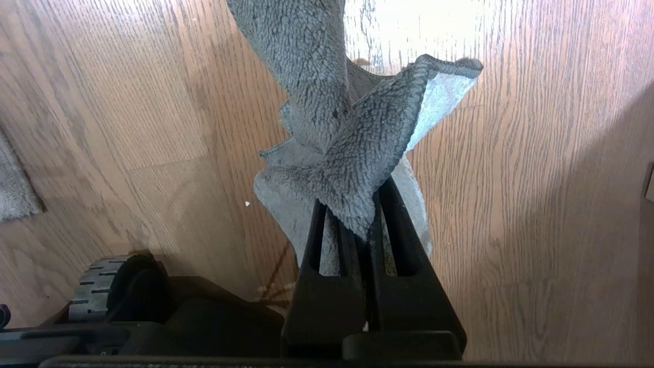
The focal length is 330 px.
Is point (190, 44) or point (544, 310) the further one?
point (544, 310)

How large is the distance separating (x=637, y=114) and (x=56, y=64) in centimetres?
77.0

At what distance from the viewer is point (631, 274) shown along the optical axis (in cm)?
53.2

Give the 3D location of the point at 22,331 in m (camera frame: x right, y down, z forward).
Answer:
(-0.332, 0.169, 0.360)

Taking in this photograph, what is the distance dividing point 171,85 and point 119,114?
0.285 ft

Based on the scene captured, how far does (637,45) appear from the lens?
400 mm

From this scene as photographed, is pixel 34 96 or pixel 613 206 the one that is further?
pixel 613 206

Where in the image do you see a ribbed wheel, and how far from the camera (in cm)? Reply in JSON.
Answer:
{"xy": [94, 286], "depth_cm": 42.2}

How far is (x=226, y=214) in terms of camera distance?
1.637 feet

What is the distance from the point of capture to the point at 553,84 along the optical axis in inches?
16.68

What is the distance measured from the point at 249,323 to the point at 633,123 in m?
0.621

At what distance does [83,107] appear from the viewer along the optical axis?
1.440ft

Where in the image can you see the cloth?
[347, 143]

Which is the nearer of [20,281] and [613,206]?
[613,206]

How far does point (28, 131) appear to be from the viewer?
452mm

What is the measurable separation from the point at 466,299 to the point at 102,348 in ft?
1.728

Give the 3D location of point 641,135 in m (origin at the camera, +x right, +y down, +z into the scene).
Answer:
(0.445, -0.061, 0.443)

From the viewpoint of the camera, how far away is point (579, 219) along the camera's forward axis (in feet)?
1.625

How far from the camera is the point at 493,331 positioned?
0.579 meters
